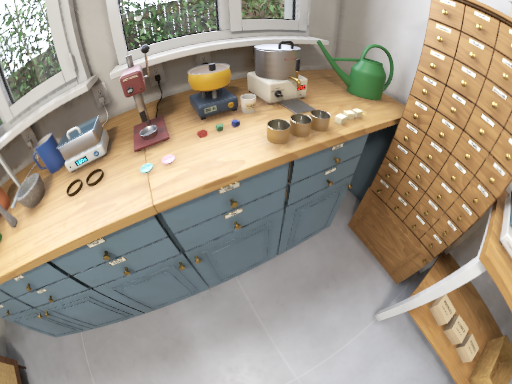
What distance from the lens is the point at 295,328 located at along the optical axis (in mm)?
948

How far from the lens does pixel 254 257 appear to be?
1.008 m

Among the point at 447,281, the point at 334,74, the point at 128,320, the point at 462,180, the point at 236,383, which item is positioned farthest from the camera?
the point at 334,74

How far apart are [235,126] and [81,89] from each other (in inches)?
25.24

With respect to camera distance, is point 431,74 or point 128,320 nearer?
point 431,74

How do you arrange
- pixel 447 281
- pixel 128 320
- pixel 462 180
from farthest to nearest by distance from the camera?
pixel 128 320, pixel 462 180, pixel 447 281

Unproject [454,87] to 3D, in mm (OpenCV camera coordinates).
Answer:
(734, -386, 429)

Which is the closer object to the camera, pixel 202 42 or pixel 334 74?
pixel 202 42

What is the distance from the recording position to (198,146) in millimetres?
599

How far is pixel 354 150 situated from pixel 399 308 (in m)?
0.819

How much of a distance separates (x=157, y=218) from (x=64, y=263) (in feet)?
1.216

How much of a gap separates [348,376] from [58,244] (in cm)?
140.1

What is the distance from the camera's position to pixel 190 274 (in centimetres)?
82.2

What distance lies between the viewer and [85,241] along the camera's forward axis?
0.396 m

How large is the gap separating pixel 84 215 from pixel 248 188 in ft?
1.629

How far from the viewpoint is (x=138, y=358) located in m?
0.775

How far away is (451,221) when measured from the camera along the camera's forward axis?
0.620 m

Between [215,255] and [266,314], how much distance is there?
528 millimetres

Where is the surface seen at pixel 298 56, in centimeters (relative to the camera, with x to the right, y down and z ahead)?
(17.0, -54.3, 68.7)

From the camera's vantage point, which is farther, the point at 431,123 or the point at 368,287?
the point at 368,287

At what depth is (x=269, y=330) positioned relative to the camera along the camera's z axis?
947mm

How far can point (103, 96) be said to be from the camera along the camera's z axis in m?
0.717

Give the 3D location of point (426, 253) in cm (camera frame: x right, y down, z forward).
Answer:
(90.3, 32.6, 78.9)
